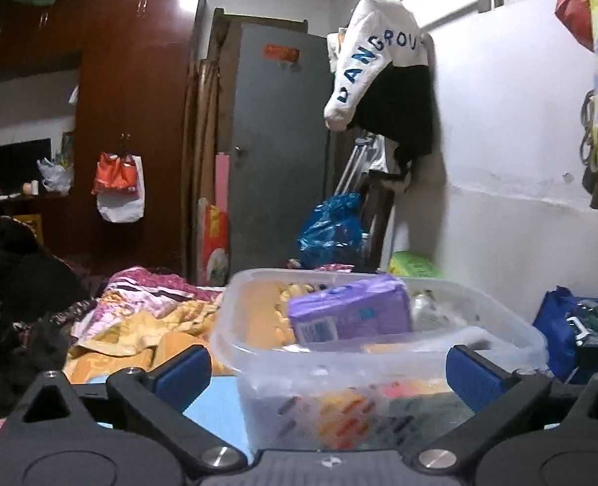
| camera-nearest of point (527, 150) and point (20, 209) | Point (527, 150) |
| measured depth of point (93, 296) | 1.2 m |
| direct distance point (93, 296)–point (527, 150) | 1.6 m |
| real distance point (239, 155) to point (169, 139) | 0.6 m |
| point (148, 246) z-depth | 2.3 m |
